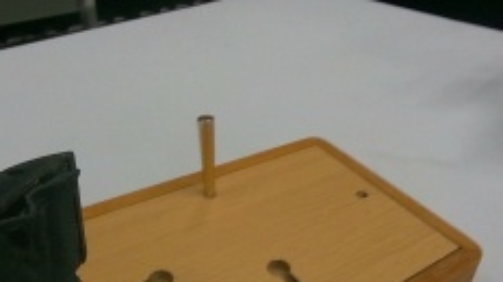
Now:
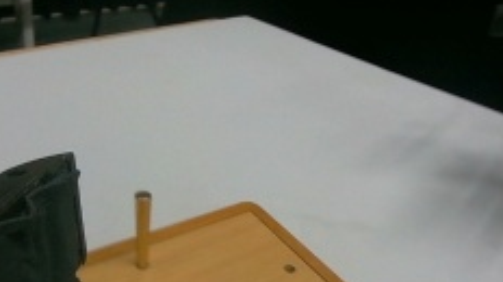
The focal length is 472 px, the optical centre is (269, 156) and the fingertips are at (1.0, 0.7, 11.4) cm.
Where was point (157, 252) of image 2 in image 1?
[223, 183]
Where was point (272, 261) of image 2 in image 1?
[342, 188]
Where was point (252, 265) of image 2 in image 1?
[322, 192]
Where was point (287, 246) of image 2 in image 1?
[358, 174]
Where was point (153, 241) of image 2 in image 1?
[219, 174]
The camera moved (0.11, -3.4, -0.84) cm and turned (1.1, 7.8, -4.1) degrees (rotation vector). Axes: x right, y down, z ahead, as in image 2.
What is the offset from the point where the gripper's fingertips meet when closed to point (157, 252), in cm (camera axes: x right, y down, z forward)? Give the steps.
Same point in image 1: (223, 183)
Lens distortion: small
Corrected for the turn = (223, 183) rotated by (-1.1, -7.8, 4.1) degrees = (155, 187)
Disparity in y = 187 - 252 = -65 px
Pixels from centre = 187 - 156 = 31 px
Depth = (focal length * move down - pixels from centre * move ahead) / disparity = (472 * (-3.4) - 31 * (-0.84)) / (-65) = (-1604.8 - (-26.04)) / (-65) = -1578.76 / (-65) = 24.3 cm
Right of the camera = (x - centre x) * depth / focal length = (157 - 269) * 24.3 / 472 = -5.8 cm
Down from the camera = (y - centre y) * depth / focal length = (252 - 156) * 24.3 / 472 = 4.9 cm
From the fingertips = (right, down, depth) - fingertips = (-5.8, 4.9, 24.3) - (1.0, 0.7, 11.4) = (-6.8, 4.2, 12.9) cm
If I closed now, would that point be between the fingertips? no
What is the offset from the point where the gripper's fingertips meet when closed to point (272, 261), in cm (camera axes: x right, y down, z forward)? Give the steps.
Same point in image 1: (342, 188)
Lens distortion: small
Corrected for the turn = (342, 188) rotated by (-1.1, -7.8, 4.1) degrees = (275, 200)
Disparity in y = 200 - 261 = -61 px
Pixels from centre = 200 - 156 = 44 px
Depth = (focal length * move down - pixels from centre * move ahead) / disparity = (472 * (-3.4) - 44 * (-0.84)) / (-61) = (-1604.8 - (-36.96)) / (-61) = -1567.84 / (-61) = 25.7 cm
Right of the camera = (x - centre x) * depth / focal length = (272 - 269) * 25.7 / 472 = 0.2 cm
Down from the camera = (y - centre y) * depth / focal length = (261 - 156) * 25.7 / 472 = 5.7 cm
From the fingertips = (right, down, depth) - fingertips = (0.2, 5.7, 25.7) - (1.0, 0.7, 11.4) = (-0.8, 5.0, 14.3) cm
If I closed now, would that point be between the fingertips? no
